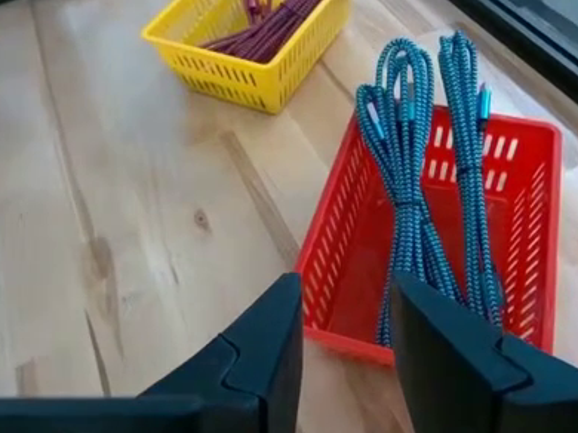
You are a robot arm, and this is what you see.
| the red basket seen at (525, 227) forward distance from tips along the approach axis | 14 cm |
| the red basket seen at (525, 227) left/right from fingers | right: 10 cm |
